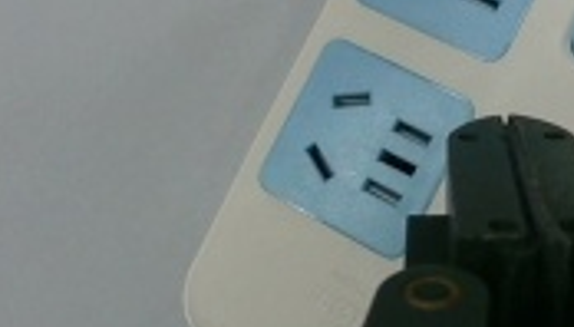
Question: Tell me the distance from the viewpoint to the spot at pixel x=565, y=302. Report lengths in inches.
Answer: I'd say 2.9 inches.

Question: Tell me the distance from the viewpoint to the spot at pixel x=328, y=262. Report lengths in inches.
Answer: I'd say 5.6 inches.

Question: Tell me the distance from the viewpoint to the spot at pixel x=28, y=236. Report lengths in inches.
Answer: I'd say 8.1 inches.

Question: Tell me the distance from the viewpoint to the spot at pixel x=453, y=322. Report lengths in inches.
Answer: I'd say 2.6 inches.

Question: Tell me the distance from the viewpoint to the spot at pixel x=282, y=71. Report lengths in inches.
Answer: I'd say 7.2 inches.

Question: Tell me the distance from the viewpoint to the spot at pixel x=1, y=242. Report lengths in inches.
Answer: I'd say 8.2 inches.

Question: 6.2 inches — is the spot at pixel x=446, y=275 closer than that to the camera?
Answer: yes

